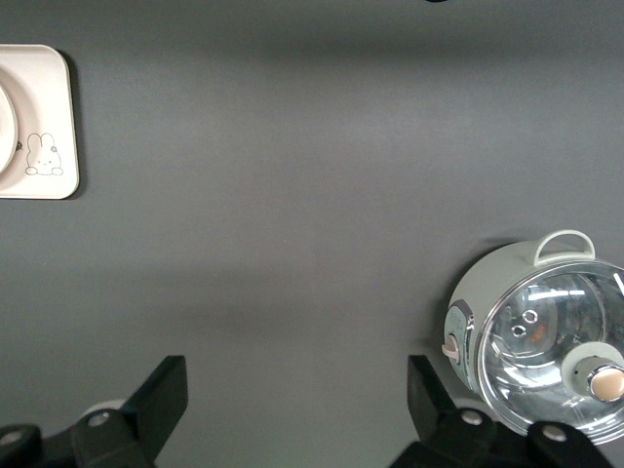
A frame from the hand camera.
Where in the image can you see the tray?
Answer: x=40, y=117
